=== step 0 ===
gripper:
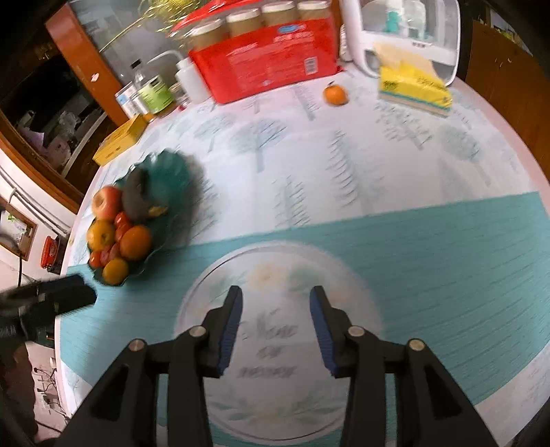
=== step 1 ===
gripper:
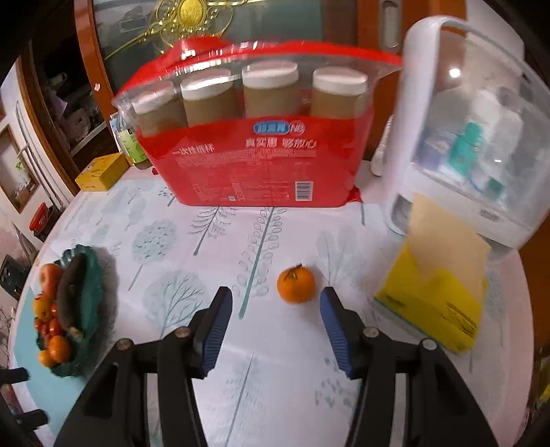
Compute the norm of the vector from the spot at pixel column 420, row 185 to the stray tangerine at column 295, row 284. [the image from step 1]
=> ~0.162 meters
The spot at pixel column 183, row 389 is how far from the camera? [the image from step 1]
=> ~0.047 meters
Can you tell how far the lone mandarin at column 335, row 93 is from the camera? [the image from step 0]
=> ~0.270 meters
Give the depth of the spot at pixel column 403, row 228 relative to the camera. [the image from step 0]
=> ~0.184 meters
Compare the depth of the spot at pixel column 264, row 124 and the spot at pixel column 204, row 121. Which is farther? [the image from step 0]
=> the spot at pixel column 204, row 121
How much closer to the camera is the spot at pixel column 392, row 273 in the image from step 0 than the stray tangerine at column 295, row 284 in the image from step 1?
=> 0.030 meters
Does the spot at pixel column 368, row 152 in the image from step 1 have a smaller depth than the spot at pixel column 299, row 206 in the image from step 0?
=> no
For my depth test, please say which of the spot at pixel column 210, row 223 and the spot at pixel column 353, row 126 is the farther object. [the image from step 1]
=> the spot at pixel column 210, row 223
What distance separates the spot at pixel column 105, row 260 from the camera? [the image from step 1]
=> ~0.269 meters
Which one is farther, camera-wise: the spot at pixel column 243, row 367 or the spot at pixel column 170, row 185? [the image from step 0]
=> the spot at pixel column 170, row 185
